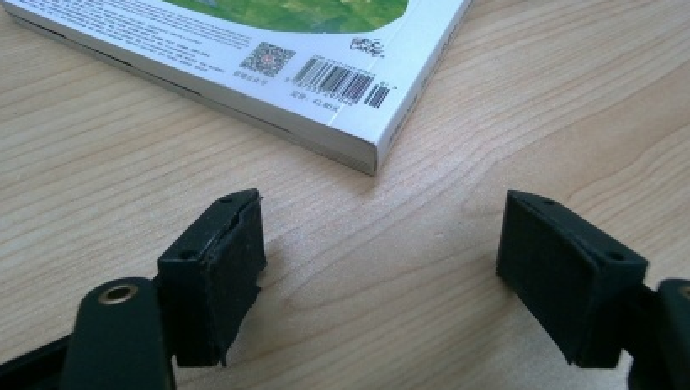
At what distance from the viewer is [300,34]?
13.3cm

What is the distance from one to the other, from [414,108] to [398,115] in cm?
1.9

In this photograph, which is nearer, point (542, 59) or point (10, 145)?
point (10, 145)

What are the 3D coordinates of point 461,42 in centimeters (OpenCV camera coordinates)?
(4.9, -6.4, 15.1)

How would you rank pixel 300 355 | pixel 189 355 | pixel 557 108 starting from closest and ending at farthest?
pixel 189 355, pixel 300 355, pixel 557 108

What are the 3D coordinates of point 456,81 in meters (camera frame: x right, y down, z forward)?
(0.043, -0.044, 0.140)

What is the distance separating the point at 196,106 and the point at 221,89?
1.6cm

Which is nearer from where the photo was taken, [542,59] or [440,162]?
[440,162]

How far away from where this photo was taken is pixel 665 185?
0.384 feet

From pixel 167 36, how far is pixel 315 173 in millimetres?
78

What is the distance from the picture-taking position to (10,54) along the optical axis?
14.7 cm

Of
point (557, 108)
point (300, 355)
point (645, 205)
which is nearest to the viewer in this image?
point (300, 355)

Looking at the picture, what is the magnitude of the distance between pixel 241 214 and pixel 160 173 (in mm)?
57

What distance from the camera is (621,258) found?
6.1 cm

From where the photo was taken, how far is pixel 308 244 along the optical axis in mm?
107

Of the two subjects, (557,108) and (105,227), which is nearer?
(105,227)

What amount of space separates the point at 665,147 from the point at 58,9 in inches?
9.18

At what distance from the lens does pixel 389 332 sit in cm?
9.5

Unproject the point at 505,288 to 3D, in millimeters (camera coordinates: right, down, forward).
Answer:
(45, 26, 101)

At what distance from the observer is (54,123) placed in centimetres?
13.0

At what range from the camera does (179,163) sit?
0.121 meters

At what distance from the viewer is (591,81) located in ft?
0.461

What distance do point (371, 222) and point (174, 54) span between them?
9.3 centimetres
